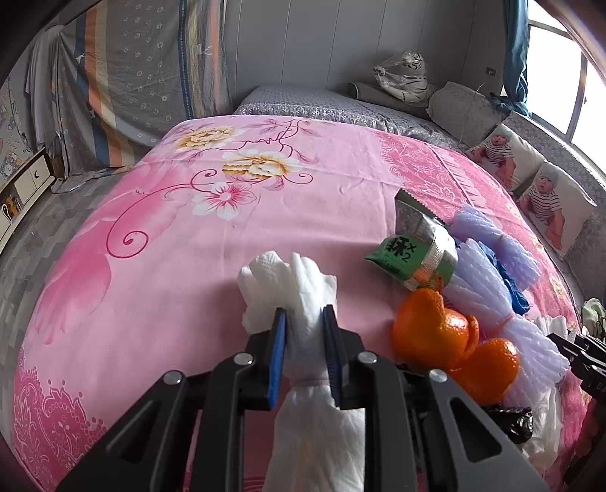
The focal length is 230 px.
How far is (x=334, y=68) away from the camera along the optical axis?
1521 mm

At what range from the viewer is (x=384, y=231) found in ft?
0.69

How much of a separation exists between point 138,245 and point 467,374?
0.845ft

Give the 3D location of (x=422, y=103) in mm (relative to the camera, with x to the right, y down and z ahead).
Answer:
(1049, -1353, 1512)

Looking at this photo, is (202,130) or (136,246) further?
(202,130)

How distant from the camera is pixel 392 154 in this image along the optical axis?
34.4 cm

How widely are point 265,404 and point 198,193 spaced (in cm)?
21.8

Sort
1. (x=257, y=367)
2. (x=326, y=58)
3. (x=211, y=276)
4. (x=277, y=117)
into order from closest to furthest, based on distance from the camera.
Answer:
(x=257, y=367), (x=211, y=276), (x=277, y=117), (x=326, y=58)

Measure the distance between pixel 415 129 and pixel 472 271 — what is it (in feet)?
4.44

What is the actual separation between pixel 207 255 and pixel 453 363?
183mm

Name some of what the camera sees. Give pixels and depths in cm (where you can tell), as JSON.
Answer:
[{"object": "twisted white tissue", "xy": [303, 280], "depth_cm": 12.6}, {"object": "pink flowered bedsheet", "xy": [170, 265], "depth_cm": 16.0}, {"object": "plush tiger", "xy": [409, 79], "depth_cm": 137.6}, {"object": "green snack wrapper", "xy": [412, 257], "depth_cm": 15.6}, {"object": "low cabinet", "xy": [27, 181]}]

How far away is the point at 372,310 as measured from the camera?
0.508 feet

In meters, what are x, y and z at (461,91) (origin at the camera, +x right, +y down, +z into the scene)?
(1.322, -1.390, 1.227)

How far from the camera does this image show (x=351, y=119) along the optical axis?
1.06 metres

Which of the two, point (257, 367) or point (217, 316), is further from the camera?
point (217, 316)

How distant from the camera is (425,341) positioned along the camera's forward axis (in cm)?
10.7

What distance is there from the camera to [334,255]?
0.601 ft

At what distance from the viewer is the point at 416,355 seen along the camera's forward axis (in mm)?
111
